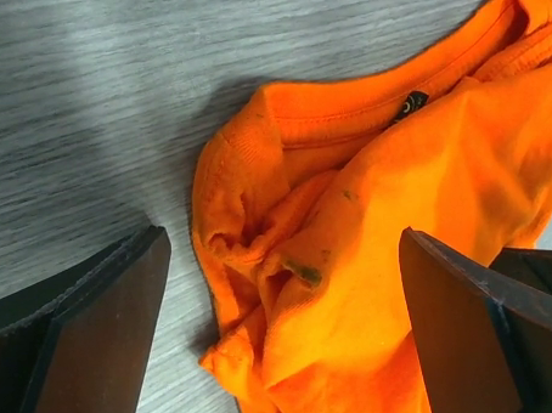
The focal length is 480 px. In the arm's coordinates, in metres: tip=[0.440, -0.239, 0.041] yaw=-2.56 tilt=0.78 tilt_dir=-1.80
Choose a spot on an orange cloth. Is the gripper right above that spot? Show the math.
Orange cloth: pixel (310, 187)
Spot straight below the gripper: (271, 226)
Error right in the image ≈ 0.020 m
Error up in the image ≈ 0.006 m
Image right, in the arm's axes = (cos(yaw), sin(yaw)) = (cos(-2.56), sin(-2.56)) = (-0.836, -0.549)
Image up, in the arm's axes = (-sin(yaw), cos(yaw)) = (0.549, -0.836)
Move = error right × image right + error up × image up = 0.020 × (-0.836, -0.549) + 0.006 × (0.549, -0.836) = (-0.013, -0.016) m
Target = tip + move = (0.440, -0.239) + (-0.013, -0.016) = (0.427, -0.255) m
Distance to move = √((-0.013)² + (-0.016)²) = 0.021 m
Lined up (within 0.02 m)? 0.021 ≥ 0.02, so no
